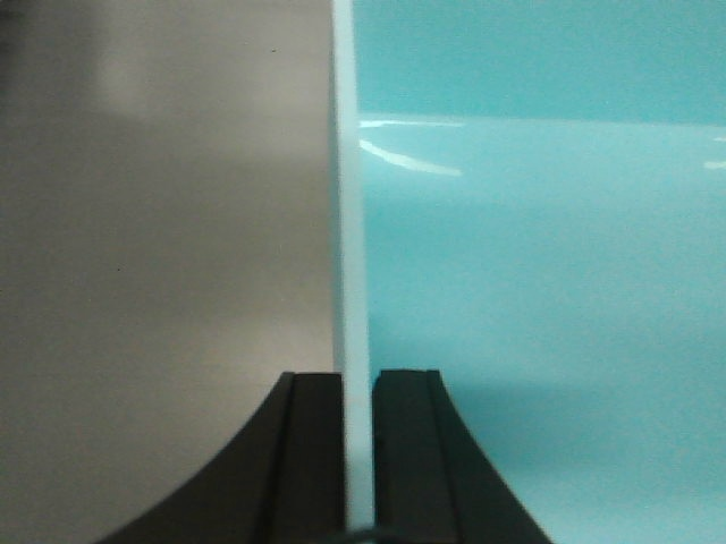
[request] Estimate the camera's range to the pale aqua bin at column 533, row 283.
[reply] 8 in.
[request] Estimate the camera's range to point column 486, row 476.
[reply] 3 in.
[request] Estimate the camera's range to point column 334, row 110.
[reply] 4 in.
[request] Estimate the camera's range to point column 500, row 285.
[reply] 8 in.
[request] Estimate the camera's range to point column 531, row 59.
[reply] 8 in.
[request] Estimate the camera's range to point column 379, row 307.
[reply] 8 in.
